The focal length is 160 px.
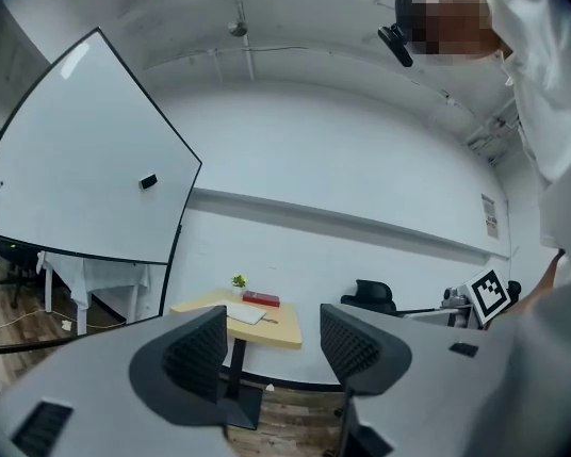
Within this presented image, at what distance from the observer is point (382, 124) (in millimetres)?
1447

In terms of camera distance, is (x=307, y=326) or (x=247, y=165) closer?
(x=307, y=326)

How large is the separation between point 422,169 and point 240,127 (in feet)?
6.210

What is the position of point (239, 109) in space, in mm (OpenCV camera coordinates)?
(-499, -1307, 1485)

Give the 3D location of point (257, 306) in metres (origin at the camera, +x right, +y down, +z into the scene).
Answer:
(-0.178, 0.498, 0.962)

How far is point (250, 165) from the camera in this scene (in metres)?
1.290

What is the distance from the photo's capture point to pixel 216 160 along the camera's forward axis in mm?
1312

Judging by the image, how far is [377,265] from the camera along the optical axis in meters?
1.245

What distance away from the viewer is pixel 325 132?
1.388 meters

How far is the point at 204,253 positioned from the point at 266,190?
2.457 ft

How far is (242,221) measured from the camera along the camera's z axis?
133.4cm

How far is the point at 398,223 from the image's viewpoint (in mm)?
1175

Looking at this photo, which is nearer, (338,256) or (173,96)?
(338,256)

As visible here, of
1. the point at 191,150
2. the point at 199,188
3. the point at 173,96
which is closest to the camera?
the point at 191,150

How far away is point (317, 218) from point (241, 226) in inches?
25.45

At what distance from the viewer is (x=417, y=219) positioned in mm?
1184

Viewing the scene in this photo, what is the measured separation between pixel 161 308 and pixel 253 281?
2.590 feet

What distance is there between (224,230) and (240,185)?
40.2 cm

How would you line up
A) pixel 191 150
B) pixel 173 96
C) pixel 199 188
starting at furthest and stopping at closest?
pixel 173 96 > pixel 199 188 > pixel 191 150

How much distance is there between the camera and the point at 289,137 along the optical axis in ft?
4.485

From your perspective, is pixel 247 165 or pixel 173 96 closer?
pixel 247 165

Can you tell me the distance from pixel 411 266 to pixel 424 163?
3.567 feet

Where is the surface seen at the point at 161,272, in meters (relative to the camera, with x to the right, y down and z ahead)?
(-1.135, 0.403, 1.231)
